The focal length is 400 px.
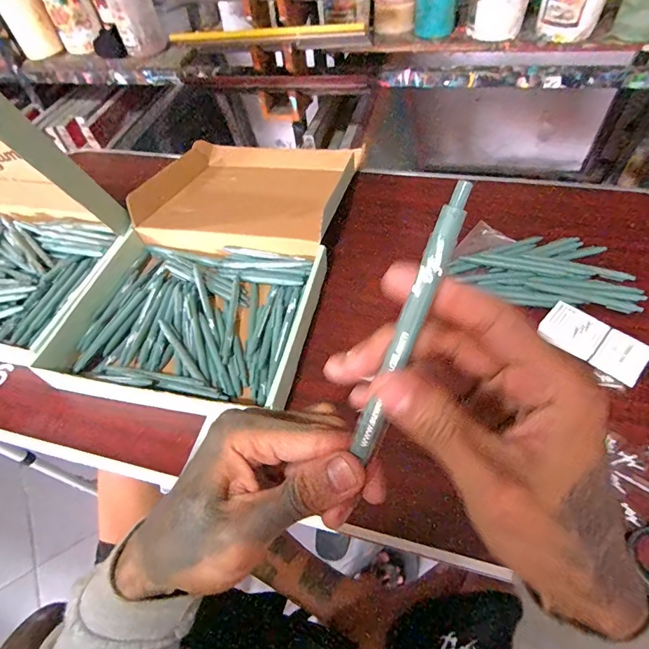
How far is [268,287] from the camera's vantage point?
0.58 metres

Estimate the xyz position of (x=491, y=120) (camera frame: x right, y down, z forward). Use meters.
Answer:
(0.655, -0.801, 1.591)

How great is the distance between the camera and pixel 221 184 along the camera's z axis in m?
0.70

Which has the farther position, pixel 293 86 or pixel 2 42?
pixel 2 42

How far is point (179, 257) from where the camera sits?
2.005 ft

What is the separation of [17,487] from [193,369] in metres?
0.99

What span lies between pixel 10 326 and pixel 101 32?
2.558 feet

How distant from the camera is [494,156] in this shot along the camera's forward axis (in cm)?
163.1

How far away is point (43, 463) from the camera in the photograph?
878mm

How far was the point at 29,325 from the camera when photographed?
20.90 inches

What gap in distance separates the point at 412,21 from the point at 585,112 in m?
0.96

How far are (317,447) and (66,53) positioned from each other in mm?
1170

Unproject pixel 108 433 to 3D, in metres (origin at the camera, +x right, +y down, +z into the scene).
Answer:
(-0.276, 0.140, 0.519)

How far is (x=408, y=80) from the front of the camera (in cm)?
80.4

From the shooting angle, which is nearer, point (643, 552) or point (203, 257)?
point (643, 552)

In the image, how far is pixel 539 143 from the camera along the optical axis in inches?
60.69

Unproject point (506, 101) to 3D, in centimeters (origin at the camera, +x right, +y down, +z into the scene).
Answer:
(69.5, -85.2, 154.4)

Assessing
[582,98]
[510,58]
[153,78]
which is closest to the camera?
[510,58]

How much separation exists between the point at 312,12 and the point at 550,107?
1.10m

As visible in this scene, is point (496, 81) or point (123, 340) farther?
point (496, 81)

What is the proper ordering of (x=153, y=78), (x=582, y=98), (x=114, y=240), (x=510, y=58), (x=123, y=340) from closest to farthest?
1. (x=123, y=340)
2. (x=114, y=240)
3. (x=510, y=58)
4. (x=153, y=78)
5. (x=582, y=98)

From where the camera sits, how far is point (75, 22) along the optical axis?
90.1 centimetres

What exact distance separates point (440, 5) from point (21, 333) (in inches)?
37.24
